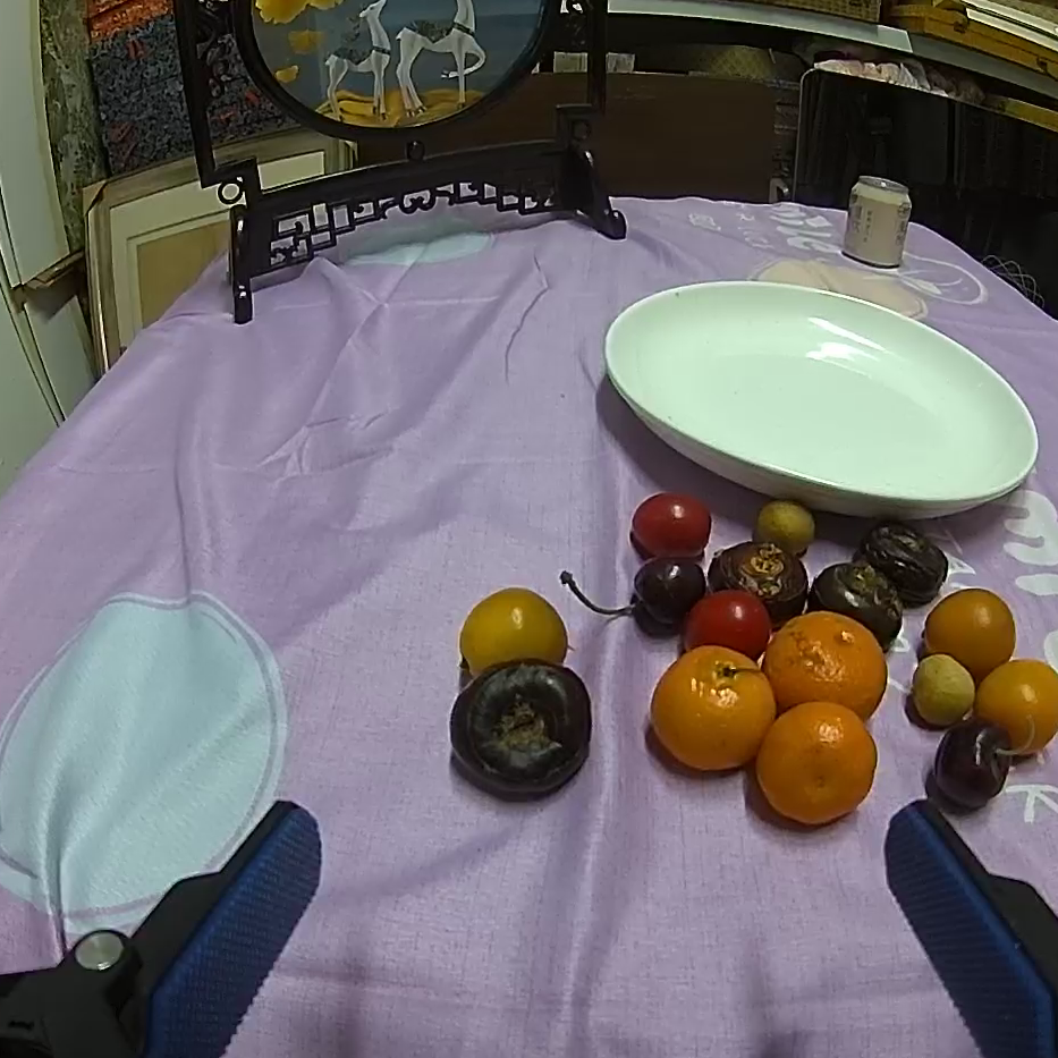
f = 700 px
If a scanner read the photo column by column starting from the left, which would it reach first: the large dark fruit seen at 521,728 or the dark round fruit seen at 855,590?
The large dark fruit.
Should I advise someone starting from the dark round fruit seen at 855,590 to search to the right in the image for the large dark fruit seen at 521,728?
No.
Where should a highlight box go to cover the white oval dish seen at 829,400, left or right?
Right.
